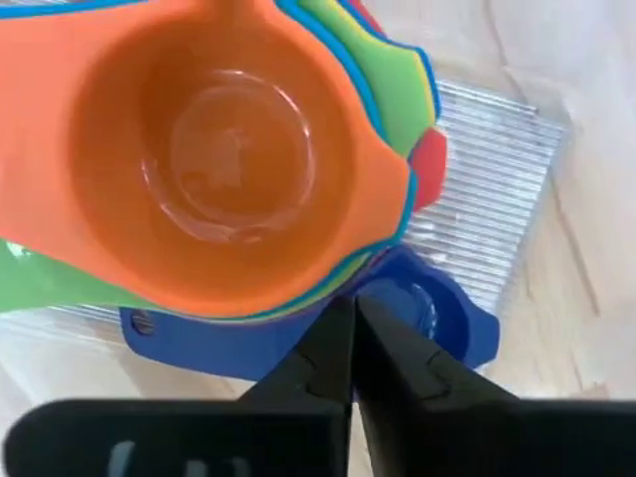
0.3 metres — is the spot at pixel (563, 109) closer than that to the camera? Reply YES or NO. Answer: YES
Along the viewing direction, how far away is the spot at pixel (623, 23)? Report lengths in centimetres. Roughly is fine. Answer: 14 centimetres
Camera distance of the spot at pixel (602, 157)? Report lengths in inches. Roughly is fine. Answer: 6 inches
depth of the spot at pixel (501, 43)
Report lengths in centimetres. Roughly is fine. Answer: 15 centimetres
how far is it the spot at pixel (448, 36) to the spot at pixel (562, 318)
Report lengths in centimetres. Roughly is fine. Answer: 12 centimetres
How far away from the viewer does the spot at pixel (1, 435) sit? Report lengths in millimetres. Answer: 177 millimetres
